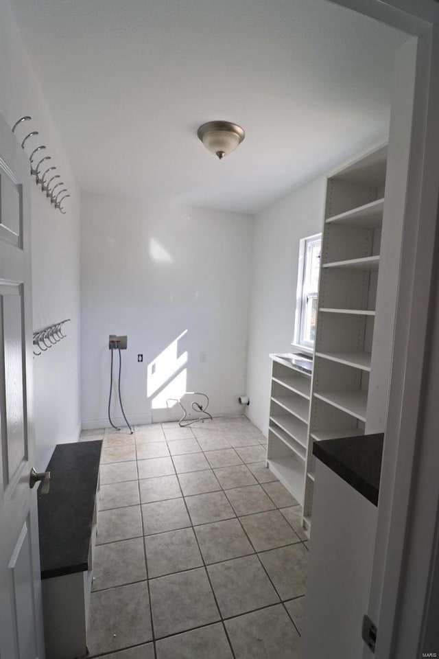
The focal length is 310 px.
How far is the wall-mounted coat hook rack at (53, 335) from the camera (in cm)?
195.9
